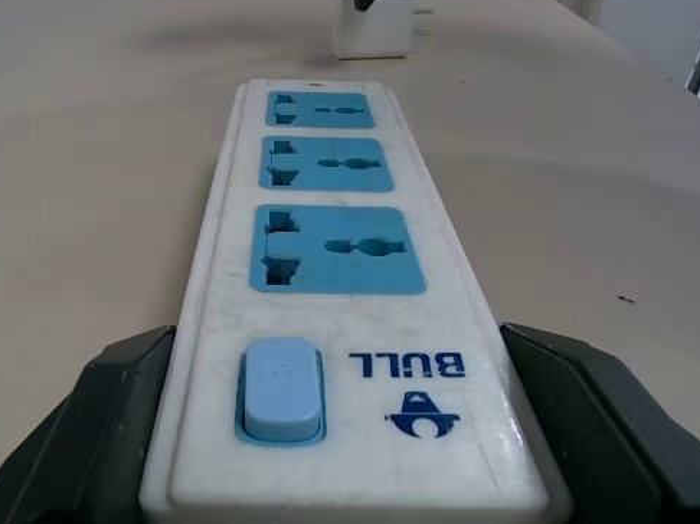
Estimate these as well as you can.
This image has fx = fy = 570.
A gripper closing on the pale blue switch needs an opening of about 0.4 inches.
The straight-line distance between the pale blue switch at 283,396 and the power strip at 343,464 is 0.5 inches.
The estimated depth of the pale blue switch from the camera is 3.1 inches.
